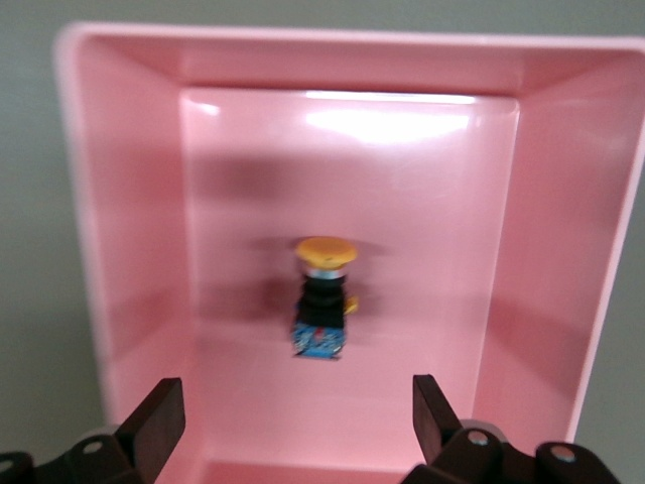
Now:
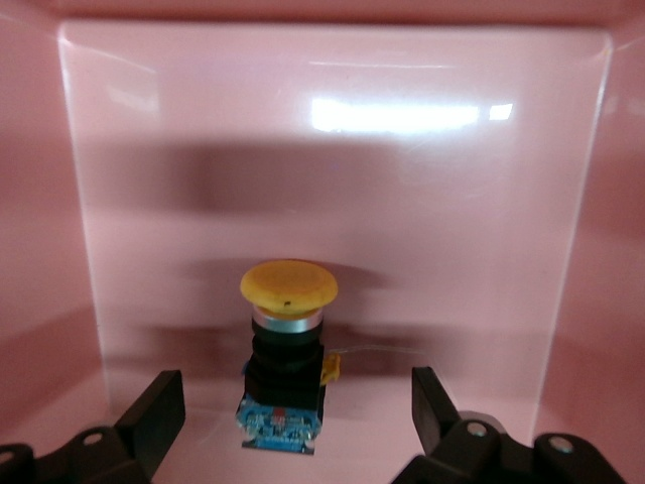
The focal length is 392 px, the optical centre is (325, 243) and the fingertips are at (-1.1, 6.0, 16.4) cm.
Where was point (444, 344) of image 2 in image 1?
[422, 293]
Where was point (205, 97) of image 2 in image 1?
[271, 132]
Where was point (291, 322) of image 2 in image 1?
[329, 272]
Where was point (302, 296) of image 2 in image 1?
[337, 256]
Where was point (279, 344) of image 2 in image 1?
[321, 286]
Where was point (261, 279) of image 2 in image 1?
[311, 246]
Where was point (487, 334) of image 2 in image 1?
[449, 287]
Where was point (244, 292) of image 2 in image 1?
[299, 254]
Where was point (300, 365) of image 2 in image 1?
[334, 300]
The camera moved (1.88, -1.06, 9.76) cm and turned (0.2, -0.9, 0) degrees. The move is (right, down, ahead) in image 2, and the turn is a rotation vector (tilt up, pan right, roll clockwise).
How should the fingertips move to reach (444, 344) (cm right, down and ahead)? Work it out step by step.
Match in image 1: (422, 293)
Lens distortion: small
With the camera's turn undone = (422, 293) rotated by (-0.2, 0.9, 0) degrees = (429, 295)
Disparity in y = 295 − 344 = -49 px
Pixels from centre = 295 − 243 = 52 px
Depth = (focal length × move down − pixels from centre × move ahead) ÷ disparity = (392 × (-1.06) − 52 × 9.76) ÷ (-49) = (-415.52 − 507.52) ÷ (-49) = -923.04 ÷ (-49) = 18.8 cm
Right of the camera = (x − centre x) × depth ÷ focal length = (444 − 325) × 18.8 ÷ 392 = 5.7 cm
Down from the camera = (y − centre y) × depth ÷ focal length = (344 − 243) × 18.8 ÷ 392 = 4.8 cm
From the fingertips = (right, down, depth) − fingertips = (5.7, 4.8, 18.8) − (-1.1, 6.0, 16.4) = (6.8, -1.2, 2.4) cm
Between the fingers? no
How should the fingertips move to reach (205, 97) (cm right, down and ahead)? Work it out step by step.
Match in image 1: (271, 132)
Lens distortion: small
With the camera's turn undone = (271, 132) rotated by (-0.2, 0.9, 0) degrees = (277, 134)
Disparity in x = 277 − 205 = 72 px
Pixels from centre = 277 − 325 = -48 px
Depth = (focal length × move right − pixels from centre × move ahead) ÷ disparity = (392 × 1.88 − (-48) × 9.76) ÷ 72 = (736.96 − (-468.48)) ÷ 72 = 1205.44 ÷ 72 = 16.7 cm
Right of the camera = (x − centre x) × depth ÷ focal length = (205 − 325) × 16.7 ÷ 392 = -5.1 cm
Down from the camera = (y − centre y) × depth ÷ focal length = (97 − 243) × 16.7 ÷ 392 = -6.2 cm
From the fingertips = (right, down, depth) − fingertips = (-5.1, -6.2, 16.7) − (-1.1, 6.0, 16.4) = (-4.0, -12.2, 0.3) cm
Between the fingers? no
